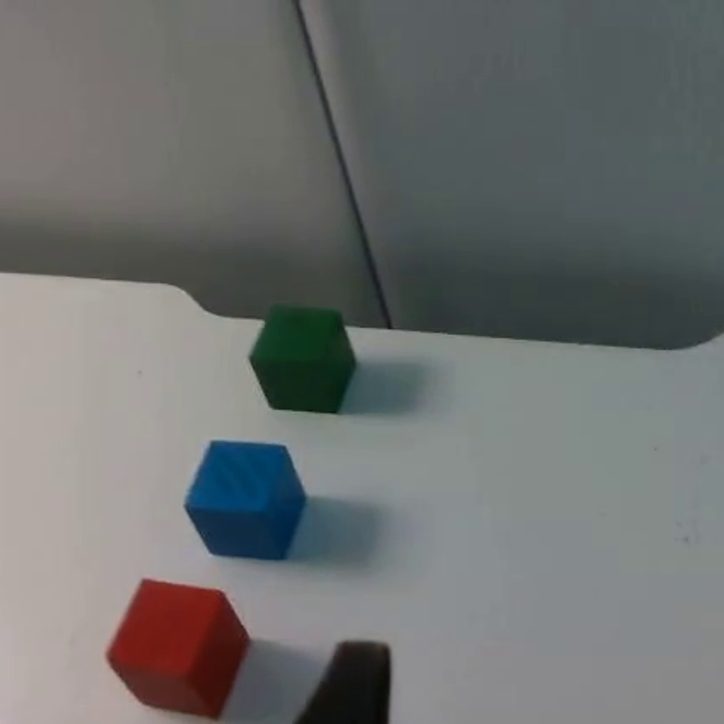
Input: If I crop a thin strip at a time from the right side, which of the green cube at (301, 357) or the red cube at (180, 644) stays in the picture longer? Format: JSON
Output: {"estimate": "the red cube"}
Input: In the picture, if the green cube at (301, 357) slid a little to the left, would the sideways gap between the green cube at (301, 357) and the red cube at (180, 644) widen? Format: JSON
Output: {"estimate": "no"}
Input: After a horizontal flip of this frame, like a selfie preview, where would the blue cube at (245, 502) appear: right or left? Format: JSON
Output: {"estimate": "right"}
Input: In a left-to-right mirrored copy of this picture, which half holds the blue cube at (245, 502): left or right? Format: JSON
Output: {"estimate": "right"}
